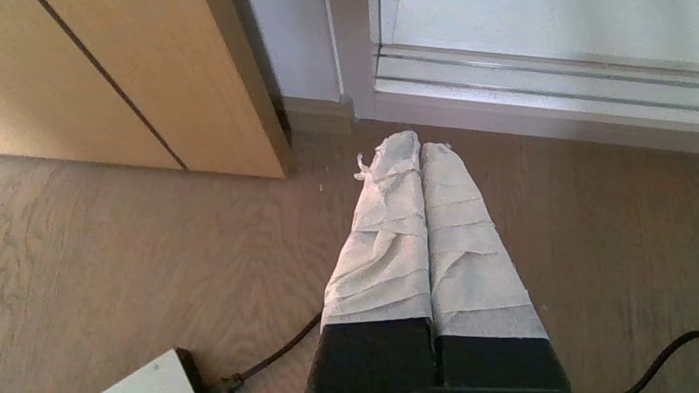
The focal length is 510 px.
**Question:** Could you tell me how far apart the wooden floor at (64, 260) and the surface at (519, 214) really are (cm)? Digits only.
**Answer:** 65.2

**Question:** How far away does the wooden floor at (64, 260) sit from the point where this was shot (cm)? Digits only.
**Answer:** 73.1

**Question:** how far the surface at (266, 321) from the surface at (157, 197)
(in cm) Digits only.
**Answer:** 25.2

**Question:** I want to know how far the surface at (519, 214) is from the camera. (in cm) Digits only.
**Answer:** 73.2

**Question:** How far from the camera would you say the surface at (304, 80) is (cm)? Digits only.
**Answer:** 69.2

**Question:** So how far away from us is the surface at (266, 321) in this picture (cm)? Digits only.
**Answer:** 68.9

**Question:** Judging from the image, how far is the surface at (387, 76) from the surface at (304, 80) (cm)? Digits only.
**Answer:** 13.9

